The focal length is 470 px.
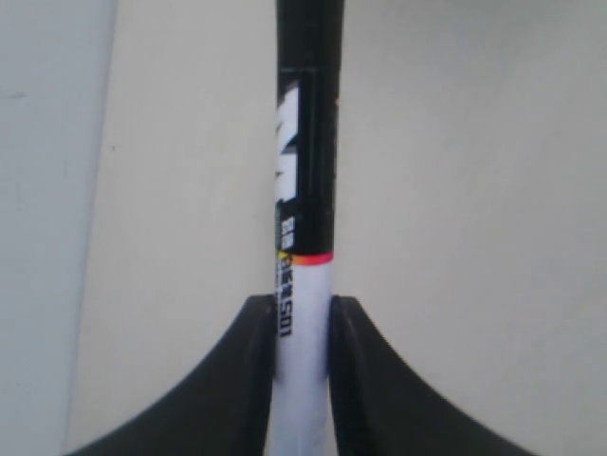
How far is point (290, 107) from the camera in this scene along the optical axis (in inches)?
3.76

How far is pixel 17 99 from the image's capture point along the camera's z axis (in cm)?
24.1

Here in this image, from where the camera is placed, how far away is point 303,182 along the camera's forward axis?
0.097m

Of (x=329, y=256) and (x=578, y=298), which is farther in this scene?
(x=578, y=298)

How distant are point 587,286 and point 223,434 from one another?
0.350ft

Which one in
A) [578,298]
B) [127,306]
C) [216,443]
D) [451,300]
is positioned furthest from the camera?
[127,306]

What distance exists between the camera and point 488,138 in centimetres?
13.4

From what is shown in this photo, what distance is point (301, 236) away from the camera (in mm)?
99

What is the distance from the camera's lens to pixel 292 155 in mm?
97

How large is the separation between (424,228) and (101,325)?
267 mm

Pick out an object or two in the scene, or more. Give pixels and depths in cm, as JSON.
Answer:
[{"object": "marker", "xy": [309, 143], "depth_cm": 9.6}, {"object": "white barrel", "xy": [303, 313], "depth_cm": 10.2}]

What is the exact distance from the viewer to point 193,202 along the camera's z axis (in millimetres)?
233

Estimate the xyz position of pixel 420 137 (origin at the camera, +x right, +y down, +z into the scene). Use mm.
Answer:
(37, -22, 147)

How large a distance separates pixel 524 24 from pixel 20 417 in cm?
42.7

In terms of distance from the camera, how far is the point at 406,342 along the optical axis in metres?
0.166

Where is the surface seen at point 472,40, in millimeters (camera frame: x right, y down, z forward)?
(48, -46, 132)

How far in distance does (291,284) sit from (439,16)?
0.090m

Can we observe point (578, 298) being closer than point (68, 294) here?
Yes
